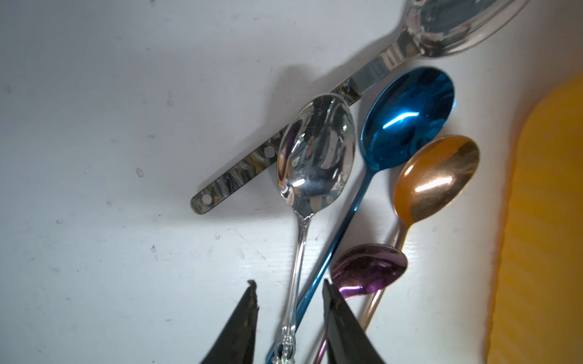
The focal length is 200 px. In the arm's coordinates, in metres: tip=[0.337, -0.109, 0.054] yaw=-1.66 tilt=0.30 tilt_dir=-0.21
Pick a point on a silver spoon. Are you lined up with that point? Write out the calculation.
Silver spoon: pixel (318, 140)
Spot straight below the gripper: (288, 247)
Error right in the picture ≈ 0.014 m
Error up in the picture ≈ 0.067 m
Picture right, in the arm's axes = (cos(yaw), sin(yaw)) = (cos(-1.66), sin(-1.66)) = (-0.089, -0.996)
Picture up, in the arm's axes = (-sin(yaw), cos(yaw)) = (0.996, -0.089)
Move = error right · picture right + error up · picture up = 0.014 · (-0.089, -0.996) + 0.067 · (0.996, -0.089) = (0.065, -0.020) m
New position = tip + move = (0.337, -0.109) + (0.065, -0.020) = (0.402, -0.129) m
Distance to move = √(0.065² + (-0.020)²) = 0.068 m
Lined up (within 0.02 m)? 0.068 ≥ 0.02, so no
